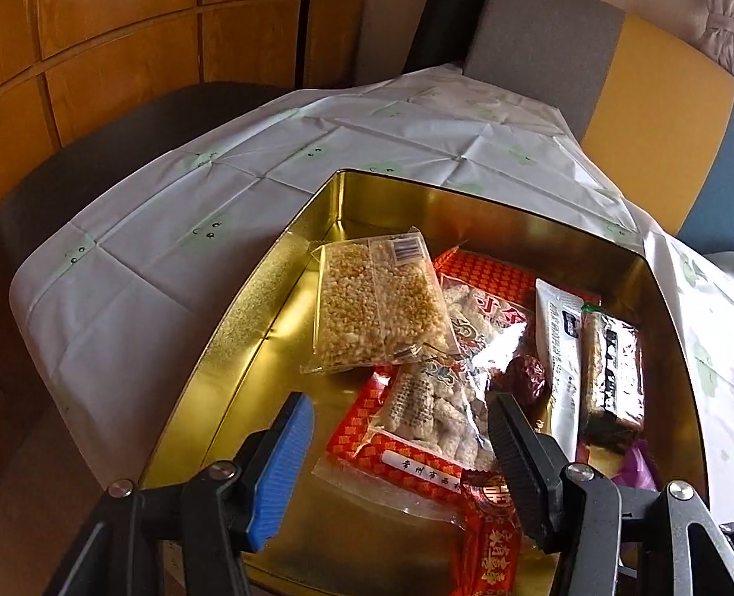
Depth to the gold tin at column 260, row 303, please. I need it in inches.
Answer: The gold tin at column 260, row 303 sits about 8.4 inches away.
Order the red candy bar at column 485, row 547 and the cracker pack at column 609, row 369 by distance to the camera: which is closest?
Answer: The red candy bar, it seems.
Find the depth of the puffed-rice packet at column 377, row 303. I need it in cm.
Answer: Estimated at 21.0 centimeters.
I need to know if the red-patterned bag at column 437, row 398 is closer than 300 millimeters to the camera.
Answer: Yes.
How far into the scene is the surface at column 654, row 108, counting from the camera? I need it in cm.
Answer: It's roughly 62.7 centimeters from the lens.
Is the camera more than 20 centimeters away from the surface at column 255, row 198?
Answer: Yes.
